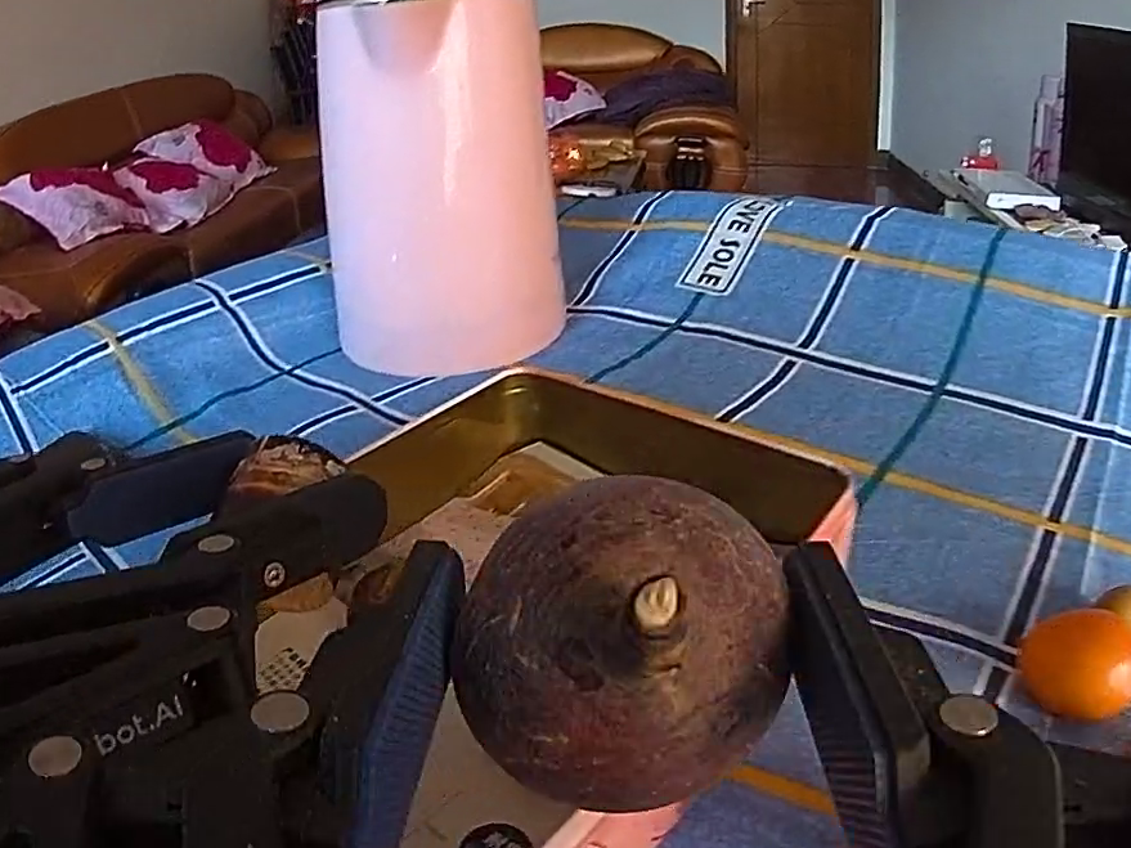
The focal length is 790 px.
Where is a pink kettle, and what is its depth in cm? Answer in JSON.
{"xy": [439, 191], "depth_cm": 38.7}
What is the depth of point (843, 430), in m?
0.351
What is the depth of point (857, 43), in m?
4.109
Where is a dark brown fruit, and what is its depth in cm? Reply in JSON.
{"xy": [618, 656], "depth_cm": 8.9}
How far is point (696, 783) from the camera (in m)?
0.093
